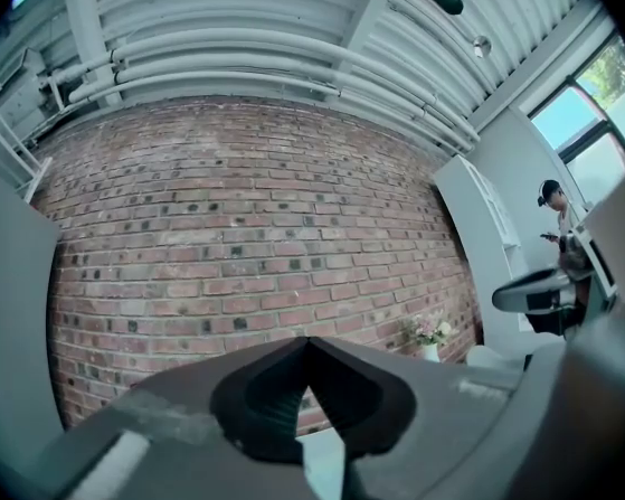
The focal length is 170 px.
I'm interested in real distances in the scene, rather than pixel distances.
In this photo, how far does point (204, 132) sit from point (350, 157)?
0.79m

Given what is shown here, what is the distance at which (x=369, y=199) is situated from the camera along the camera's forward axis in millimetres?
803

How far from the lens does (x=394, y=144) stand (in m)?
1.15

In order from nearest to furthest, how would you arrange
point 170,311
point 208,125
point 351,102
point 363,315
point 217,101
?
1. point 170,311
2. point 363,315
3. point 208,125
4. point 217,101
5. point 351,102

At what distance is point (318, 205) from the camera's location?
68.8 cm

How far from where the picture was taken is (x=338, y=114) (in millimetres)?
1055

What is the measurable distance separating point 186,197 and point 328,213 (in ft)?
1.85

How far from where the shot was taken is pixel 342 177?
0.80 meters

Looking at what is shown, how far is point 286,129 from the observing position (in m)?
0.81

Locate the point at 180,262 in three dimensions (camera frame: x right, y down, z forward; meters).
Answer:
(-0.419, 0.040, 0.449)

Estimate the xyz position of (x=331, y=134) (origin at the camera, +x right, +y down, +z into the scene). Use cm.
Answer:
(12.4, -70.1, 91.3)

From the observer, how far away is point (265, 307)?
1.626 feet

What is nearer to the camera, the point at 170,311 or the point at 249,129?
the point at 170,311

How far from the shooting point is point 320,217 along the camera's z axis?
672 millimetres

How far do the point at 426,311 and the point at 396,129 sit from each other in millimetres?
1504

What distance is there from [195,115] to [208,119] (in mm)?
98

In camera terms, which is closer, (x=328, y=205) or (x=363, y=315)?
(x=363, y=315)

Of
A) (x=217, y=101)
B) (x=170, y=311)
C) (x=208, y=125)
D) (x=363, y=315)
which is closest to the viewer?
(x=170, y=311)

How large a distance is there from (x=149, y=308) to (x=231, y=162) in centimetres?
63.4

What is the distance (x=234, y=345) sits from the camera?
0.43m

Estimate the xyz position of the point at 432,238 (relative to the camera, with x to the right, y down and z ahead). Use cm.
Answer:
(69.6, -6.5, 88.0)

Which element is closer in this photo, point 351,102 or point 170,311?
point 170,311

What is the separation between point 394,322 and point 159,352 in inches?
32.59
